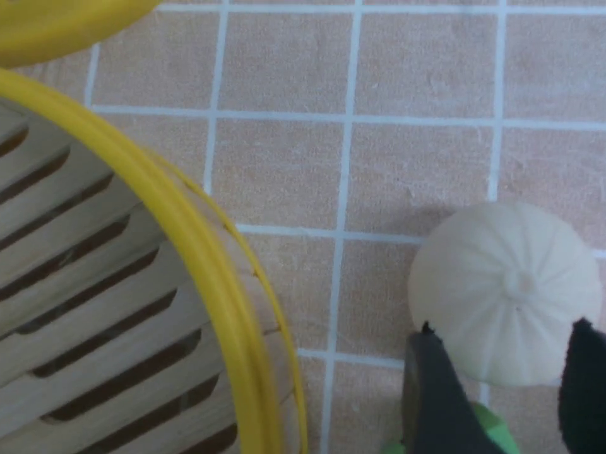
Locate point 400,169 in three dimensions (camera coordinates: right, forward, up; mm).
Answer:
(32, 190, 19)

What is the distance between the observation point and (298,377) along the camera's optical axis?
18.3 centimetres

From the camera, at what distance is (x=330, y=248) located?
19.0 cm

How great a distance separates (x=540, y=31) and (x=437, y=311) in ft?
0.342

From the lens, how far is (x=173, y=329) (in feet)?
0.538

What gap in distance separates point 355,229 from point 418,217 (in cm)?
2.0

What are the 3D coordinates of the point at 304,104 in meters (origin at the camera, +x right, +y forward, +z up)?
(0.000, 0.198, 0.042)

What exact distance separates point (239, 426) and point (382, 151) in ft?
0.347

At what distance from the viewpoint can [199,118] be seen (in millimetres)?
202

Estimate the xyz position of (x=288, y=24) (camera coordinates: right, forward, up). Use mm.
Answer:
(-5, 204, 71)

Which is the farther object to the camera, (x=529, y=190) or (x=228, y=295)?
(x=529, y=190)

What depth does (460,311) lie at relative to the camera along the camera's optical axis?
5.79 inches

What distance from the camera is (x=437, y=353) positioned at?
10.2cm

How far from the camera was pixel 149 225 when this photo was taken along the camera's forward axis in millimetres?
170

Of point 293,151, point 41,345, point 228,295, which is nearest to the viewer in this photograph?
point 228,295

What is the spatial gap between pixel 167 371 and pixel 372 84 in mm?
113

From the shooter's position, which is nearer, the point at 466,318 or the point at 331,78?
the point at 466,318

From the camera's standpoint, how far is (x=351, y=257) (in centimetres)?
18.8

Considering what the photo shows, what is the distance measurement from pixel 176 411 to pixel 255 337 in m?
0.051

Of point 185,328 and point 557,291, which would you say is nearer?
point 557,291

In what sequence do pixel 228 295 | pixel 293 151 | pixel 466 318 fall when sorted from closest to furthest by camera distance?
pixel 228 295 → pixel 466 318 → pixel 293 151

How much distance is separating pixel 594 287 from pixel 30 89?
145mm

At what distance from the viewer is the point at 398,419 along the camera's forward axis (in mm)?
180
